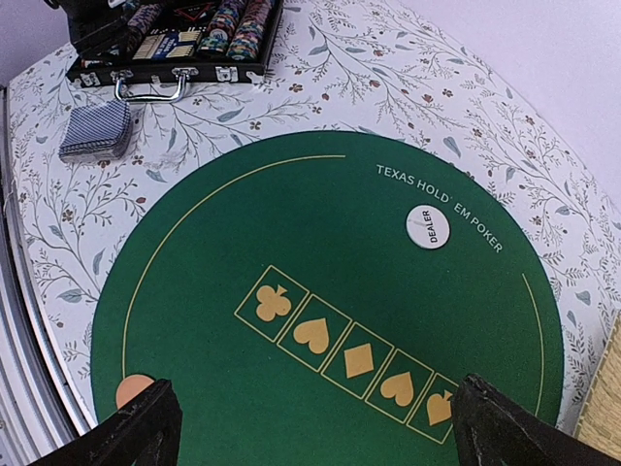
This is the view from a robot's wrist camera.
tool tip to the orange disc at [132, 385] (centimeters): 23.1
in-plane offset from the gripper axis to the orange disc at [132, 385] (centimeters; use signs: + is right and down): -15.8, 13.7
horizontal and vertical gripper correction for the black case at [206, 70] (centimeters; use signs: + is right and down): -13.1, -11.3
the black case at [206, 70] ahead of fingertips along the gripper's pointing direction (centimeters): 35.1
